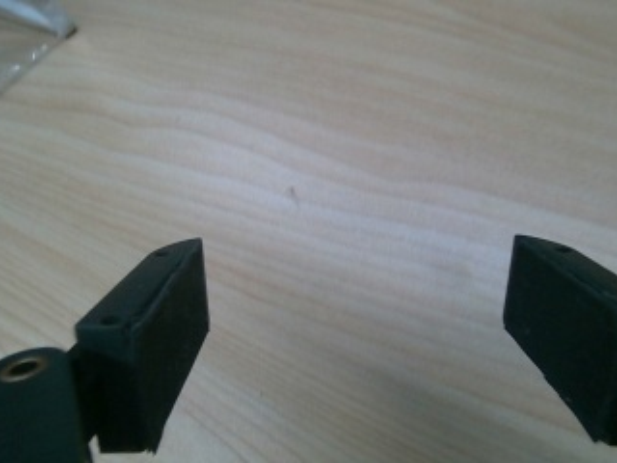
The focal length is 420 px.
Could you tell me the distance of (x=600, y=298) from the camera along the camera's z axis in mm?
70

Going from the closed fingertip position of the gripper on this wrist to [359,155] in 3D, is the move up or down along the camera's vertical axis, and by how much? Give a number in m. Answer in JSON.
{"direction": "up", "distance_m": 0.040}

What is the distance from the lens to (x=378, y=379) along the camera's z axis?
14.1 centimetres

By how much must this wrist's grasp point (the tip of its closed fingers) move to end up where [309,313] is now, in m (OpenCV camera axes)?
(-0.012, 0.024, 0.043)

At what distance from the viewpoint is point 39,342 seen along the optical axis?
6.56 inches

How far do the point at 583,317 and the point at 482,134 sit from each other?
121 millimetres

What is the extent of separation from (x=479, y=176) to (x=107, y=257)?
0.159 m

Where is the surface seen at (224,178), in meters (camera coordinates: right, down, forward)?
(-0.037, -0.024, 0.188)

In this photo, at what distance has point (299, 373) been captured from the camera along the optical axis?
14.6cm

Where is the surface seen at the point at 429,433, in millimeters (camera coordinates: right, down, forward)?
(38, 64, 131)

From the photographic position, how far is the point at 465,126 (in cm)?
18.0

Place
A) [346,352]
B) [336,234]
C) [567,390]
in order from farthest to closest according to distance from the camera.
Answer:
[336,234], [346,352], [567,390]

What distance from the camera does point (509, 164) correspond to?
0.553 feet

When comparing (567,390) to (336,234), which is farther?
(336,234)

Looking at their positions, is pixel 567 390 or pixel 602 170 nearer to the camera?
pixel 567 390

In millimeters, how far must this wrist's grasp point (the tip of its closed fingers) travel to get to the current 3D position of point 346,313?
47

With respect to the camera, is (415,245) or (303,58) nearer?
(415,245)

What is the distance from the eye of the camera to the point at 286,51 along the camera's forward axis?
219mm

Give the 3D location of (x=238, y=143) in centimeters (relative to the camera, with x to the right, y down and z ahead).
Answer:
(-3.2, -4.1, 19.6)

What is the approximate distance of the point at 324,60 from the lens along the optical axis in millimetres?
211

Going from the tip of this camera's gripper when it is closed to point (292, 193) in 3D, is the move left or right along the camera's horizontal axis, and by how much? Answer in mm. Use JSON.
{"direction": "left", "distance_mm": 19}

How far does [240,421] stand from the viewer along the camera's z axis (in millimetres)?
142

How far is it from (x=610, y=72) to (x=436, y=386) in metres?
0.160

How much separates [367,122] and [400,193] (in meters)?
0.040

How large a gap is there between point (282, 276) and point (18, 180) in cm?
14.5

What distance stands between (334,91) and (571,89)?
0.106 meters

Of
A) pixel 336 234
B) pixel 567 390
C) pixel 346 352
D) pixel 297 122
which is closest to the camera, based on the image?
pixel 567 390
